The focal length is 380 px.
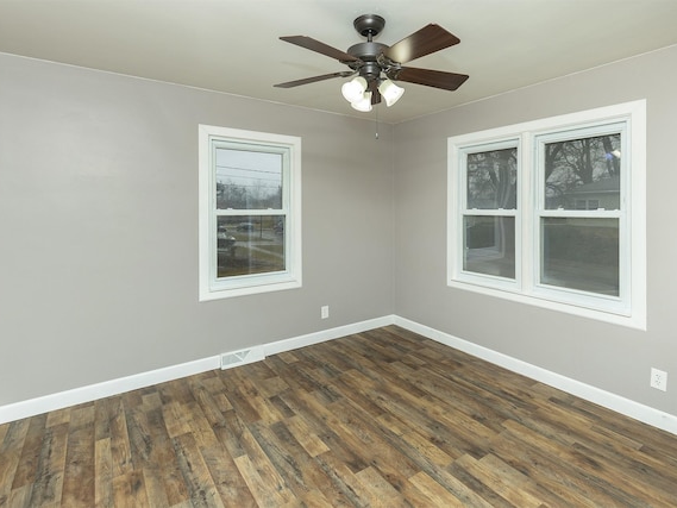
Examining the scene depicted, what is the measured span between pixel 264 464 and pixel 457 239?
111 inches

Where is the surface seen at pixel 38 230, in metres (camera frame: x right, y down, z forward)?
(-2.16, -0.17, 2.76)

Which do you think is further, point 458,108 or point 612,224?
point 458,108

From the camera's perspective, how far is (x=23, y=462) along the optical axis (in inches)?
89.5

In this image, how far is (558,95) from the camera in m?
3.00

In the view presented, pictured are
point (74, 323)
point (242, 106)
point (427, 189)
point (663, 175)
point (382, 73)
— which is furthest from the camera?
point (427, 189)

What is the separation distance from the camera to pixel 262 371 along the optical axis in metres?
3.48

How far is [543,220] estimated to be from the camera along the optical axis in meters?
3.28

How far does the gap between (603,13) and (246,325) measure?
139 inches

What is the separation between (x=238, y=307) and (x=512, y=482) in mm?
2608

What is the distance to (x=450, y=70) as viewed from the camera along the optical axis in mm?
2844

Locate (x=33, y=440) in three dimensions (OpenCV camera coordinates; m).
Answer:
(-1.97, 1.21, 2.48)

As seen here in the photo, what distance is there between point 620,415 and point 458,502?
1624 millimetres

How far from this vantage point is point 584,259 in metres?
3.02

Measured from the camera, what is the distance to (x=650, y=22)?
83.1 inches

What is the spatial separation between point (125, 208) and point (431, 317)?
3.21 meters

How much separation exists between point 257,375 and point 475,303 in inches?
87.5

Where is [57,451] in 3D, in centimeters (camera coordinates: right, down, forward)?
(-174, 122, 237)

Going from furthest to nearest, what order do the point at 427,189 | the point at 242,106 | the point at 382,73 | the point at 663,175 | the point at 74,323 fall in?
the point at 427,189 → the point at 242,106 → the point at 74,323 → the point at 663,175 → the point at 382,73

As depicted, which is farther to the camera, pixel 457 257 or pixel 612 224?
pixel 457 257

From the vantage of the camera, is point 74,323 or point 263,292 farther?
point 263,292

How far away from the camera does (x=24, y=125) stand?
2.69m

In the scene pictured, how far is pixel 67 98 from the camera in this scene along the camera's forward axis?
282 cm
